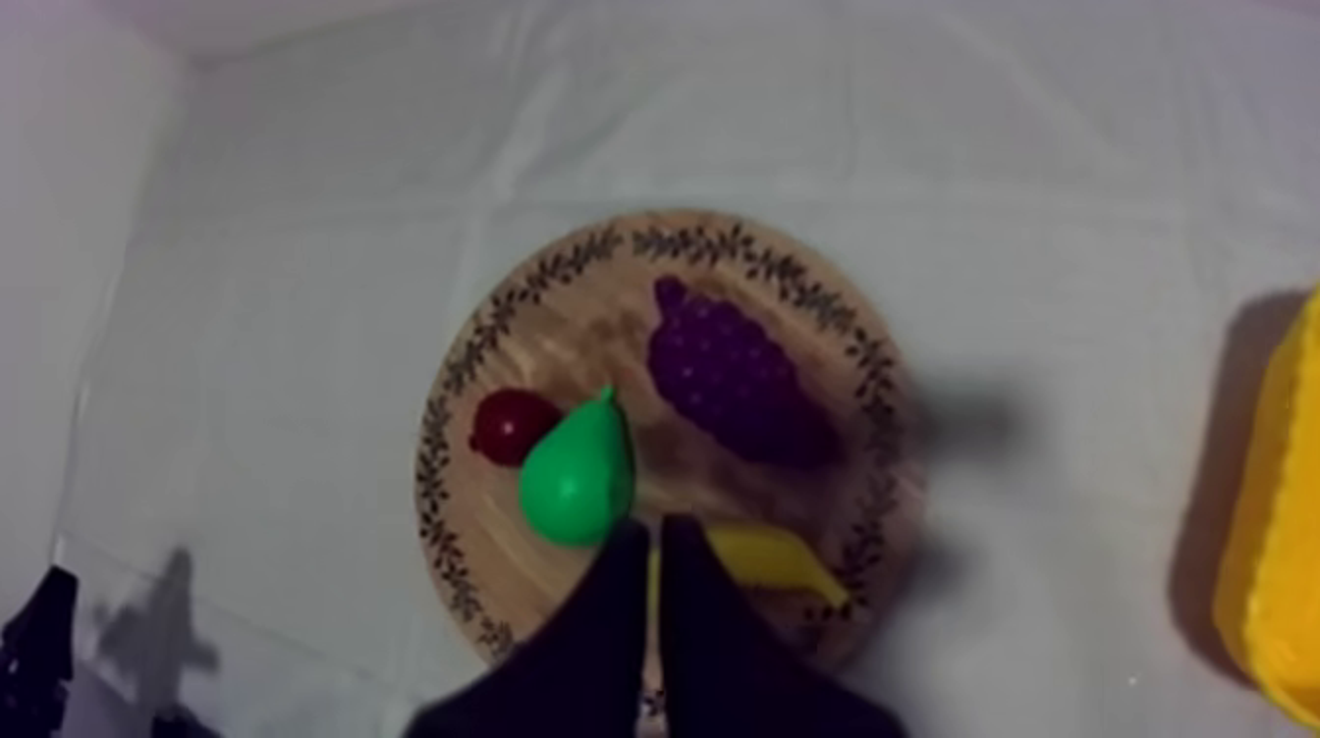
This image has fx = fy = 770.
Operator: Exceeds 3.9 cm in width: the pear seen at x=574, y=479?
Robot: yes
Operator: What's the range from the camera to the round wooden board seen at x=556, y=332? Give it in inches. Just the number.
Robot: 18.2
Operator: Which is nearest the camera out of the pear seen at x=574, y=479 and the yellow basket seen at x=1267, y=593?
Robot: yellow basket
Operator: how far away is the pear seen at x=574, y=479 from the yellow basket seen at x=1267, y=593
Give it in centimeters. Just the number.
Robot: 33.1
